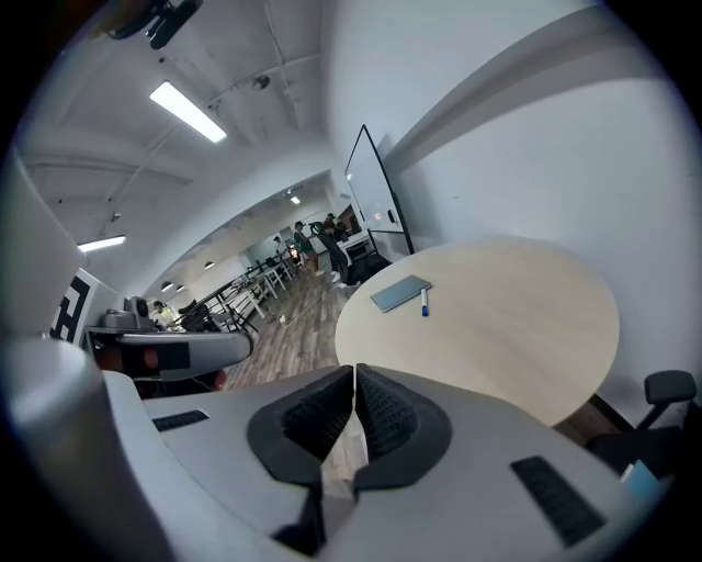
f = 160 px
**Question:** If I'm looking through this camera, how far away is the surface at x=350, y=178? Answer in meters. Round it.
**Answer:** 2.06

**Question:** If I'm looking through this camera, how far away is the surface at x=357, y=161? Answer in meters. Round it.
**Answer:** 1.55

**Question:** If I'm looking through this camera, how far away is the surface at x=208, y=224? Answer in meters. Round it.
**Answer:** 2.61

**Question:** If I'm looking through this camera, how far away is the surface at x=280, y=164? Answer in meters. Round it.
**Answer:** 2.69

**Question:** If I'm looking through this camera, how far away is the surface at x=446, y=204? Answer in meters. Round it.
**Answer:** 1.10

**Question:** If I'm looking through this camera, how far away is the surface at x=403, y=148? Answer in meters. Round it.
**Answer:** 1.17

